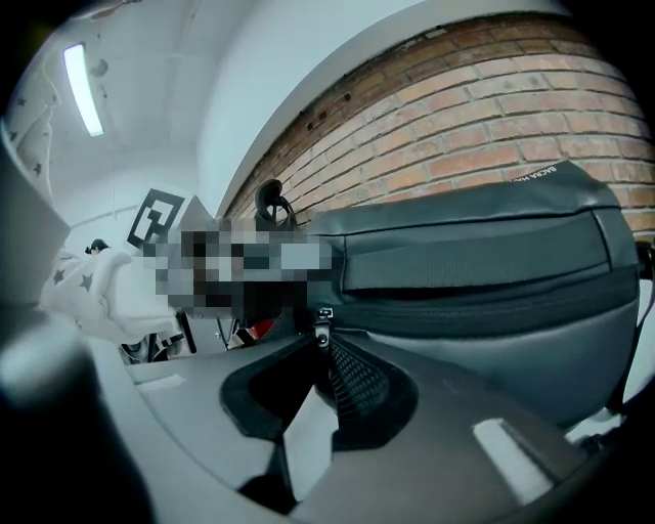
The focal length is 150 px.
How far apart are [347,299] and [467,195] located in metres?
0.138

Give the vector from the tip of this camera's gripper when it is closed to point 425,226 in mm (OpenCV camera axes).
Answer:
(84, -79, 3)

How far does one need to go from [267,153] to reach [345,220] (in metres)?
0.876

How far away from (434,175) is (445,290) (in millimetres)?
363

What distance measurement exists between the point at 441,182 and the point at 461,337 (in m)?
0.381

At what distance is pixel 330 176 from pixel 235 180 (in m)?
0.723

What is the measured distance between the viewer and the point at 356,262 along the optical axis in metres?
0.128

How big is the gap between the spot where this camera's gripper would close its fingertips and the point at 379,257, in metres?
0.074

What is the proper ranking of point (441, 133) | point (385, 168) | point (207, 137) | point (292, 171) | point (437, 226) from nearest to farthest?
point (437, 226) < point (441, 133) < point (385, 168) < point (292, 171) < point (207, 137)

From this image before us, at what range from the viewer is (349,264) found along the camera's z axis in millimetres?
131

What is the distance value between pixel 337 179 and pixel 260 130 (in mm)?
398

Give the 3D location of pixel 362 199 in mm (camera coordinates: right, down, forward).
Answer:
(111, -192, 468)

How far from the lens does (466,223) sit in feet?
0.313

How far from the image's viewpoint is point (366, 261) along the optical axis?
0.407 feet

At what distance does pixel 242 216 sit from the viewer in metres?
1.214

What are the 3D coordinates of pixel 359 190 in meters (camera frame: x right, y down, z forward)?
(0.101, -0.219, 0.466)

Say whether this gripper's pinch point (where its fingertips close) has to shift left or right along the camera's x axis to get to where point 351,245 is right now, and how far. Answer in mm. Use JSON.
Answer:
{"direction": "right", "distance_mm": 27}

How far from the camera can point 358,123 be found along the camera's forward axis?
38.6cm

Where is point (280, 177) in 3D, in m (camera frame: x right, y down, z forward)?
(-0.238, -0.415, 0.715)

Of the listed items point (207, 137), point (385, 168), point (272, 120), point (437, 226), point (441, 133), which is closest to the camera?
point (437, 226)

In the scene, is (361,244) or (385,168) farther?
(385,168)

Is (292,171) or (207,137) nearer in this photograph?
(292,171)

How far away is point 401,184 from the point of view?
376mm

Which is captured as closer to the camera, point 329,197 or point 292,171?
point 329,197

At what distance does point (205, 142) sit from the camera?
106.9 centimetres

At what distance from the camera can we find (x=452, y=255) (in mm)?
97
